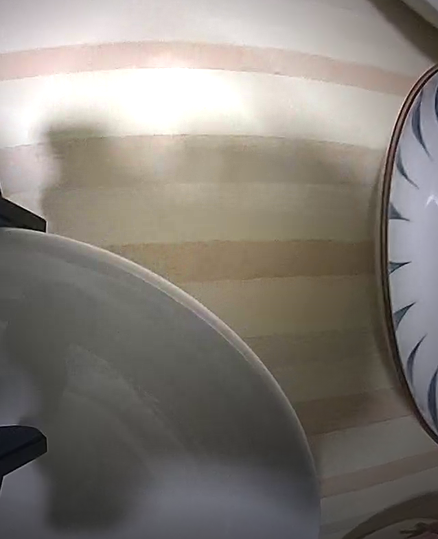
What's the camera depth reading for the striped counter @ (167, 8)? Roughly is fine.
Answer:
That's 13 centimeters.
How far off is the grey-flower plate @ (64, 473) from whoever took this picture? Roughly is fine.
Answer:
Depth: 12 centimeters.
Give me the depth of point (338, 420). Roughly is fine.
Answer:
Roughly 15 centimeters.
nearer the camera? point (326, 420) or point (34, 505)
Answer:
Pretty sure it's point (34, 505).
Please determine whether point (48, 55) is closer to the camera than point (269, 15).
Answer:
Yep
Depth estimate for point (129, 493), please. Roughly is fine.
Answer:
12 centimeters, roughly.
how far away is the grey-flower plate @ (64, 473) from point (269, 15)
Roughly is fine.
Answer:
Around 19 centimeters.
